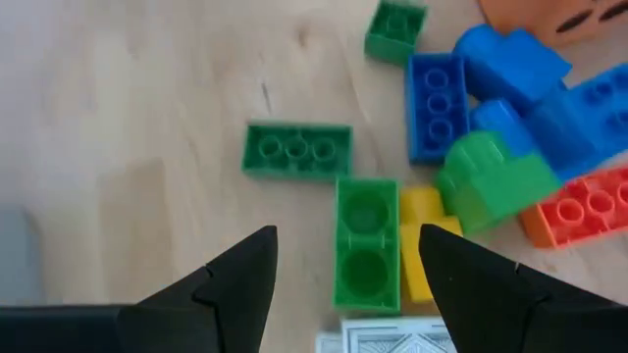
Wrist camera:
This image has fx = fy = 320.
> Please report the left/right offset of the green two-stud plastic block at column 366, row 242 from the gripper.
right: 0.6 inches
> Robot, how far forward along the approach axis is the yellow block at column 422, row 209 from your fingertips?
2.0 inches
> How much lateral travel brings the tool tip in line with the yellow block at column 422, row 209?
right: 1.7 inches
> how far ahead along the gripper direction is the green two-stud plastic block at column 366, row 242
1.6 inches
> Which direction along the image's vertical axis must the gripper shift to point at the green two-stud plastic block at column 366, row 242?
down
